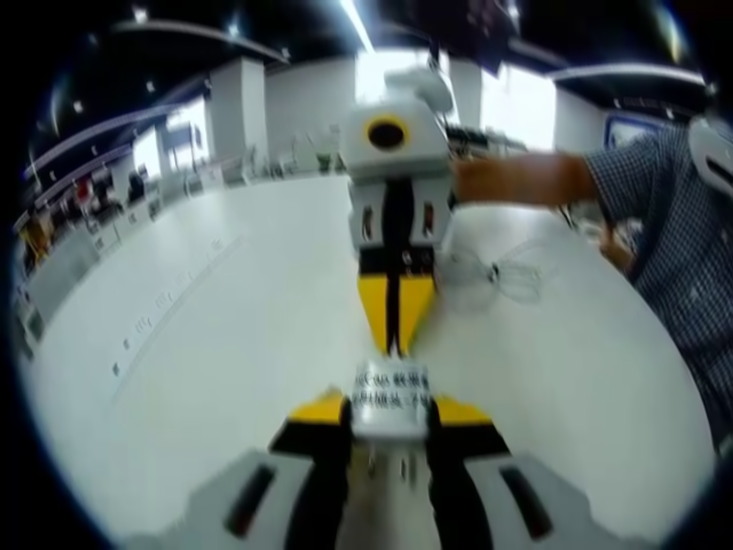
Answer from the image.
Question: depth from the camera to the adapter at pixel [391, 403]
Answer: Close to 9.5 cm.

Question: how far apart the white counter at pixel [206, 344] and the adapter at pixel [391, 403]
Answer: ~16.6 cm

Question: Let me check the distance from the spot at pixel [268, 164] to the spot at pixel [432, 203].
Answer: That's roughly 435.4 cm.

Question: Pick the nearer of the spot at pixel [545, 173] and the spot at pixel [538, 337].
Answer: Pretty sure it's the spot at pixel [538, 337].

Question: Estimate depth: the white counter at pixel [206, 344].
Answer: 16.0 cm.

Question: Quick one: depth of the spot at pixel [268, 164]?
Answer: It's 348.3 cm away.

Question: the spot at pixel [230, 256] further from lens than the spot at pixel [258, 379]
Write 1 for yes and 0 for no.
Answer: 1

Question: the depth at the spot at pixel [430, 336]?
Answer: Approximately 17.3 cm.

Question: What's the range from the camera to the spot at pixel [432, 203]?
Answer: Somewhere near 16.4 cm.

